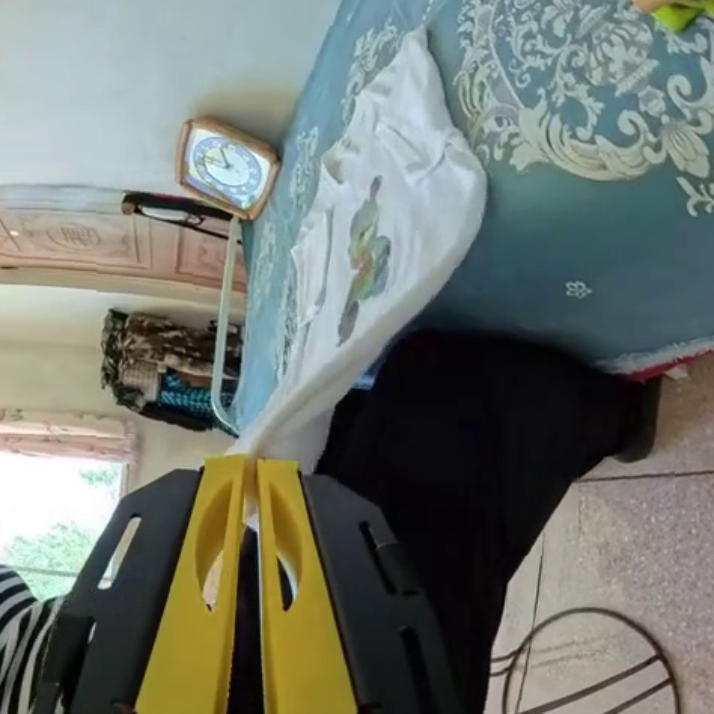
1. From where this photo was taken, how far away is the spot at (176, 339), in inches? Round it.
about 112 in
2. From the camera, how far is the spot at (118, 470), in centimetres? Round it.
about 329 cm
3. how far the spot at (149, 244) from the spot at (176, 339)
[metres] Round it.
about 0.78 m
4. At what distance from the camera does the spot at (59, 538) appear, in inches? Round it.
about 115 in
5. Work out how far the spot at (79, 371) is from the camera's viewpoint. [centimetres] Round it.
about 326 cm
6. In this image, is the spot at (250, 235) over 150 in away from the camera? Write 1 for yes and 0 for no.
0
